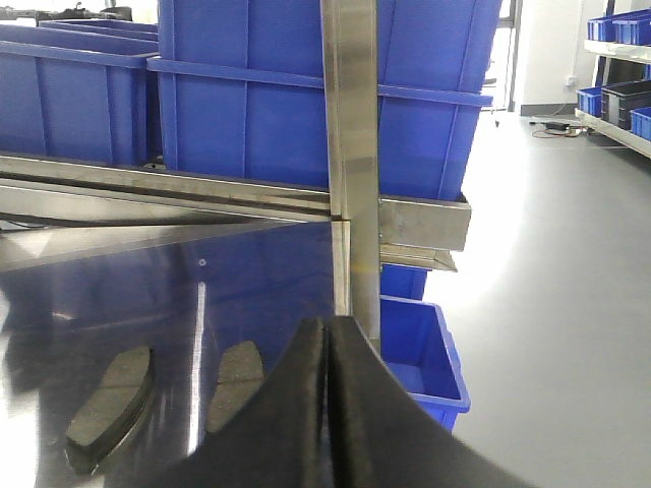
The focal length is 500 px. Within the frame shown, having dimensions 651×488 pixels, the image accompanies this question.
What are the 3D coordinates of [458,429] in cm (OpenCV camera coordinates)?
(37.1, 56.0, 140.9)

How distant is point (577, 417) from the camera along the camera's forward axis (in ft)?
4.718

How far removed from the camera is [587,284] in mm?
2130

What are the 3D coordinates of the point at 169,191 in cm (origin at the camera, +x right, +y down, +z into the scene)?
(-21.8, -5.2, 70.8)

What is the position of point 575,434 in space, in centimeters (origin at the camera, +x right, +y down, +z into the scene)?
(68.2, 56.1, 138.0)

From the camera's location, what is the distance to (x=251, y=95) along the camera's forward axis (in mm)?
691

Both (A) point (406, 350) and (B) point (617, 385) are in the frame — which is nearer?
(A) point (406, 350)

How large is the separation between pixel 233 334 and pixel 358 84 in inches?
12.79

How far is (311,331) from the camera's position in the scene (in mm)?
112

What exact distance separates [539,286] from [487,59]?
169.0 centimetres

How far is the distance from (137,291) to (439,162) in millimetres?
439

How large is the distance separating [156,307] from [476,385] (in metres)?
1.341

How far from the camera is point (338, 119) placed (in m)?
0.603

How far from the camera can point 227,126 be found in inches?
28.12

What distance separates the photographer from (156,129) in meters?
0.790

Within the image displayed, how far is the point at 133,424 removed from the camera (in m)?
0.330

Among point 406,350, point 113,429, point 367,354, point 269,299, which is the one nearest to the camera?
point 367,354

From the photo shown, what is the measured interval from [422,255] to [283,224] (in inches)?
8.86

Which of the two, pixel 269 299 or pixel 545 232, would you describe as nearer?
pixel 269 299

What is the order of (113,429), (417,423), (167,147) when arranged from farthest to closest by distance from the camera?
(167,147)
(113,429)
(417,423)

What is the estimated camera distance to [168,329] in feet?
1.413

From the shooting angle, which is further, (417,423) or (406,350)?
(406,350)

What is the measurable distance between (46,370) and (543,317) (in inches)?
73.24
